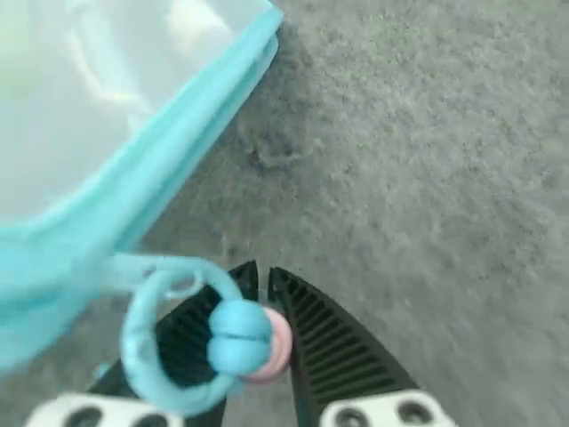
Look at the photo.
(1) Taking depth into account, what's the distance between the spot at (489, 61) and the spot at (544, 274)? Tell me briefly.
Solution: 4.6 inches or so.
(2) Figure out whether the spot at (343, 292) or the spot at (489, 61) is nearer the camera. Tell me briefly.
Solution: The spot at (343, 292), I think.
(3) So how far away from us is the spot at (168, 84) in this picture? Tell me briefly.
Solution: Close to 7.5 inches.
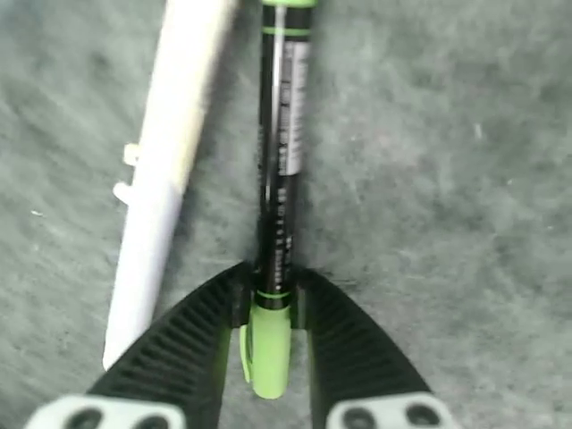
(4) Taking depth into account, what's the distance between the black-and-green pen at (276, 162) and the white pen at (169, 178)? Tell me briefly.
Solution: 1.1 inches or so.
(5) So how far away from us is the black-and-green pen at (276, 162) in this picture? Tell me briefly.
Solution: Close to 3.9 inches.
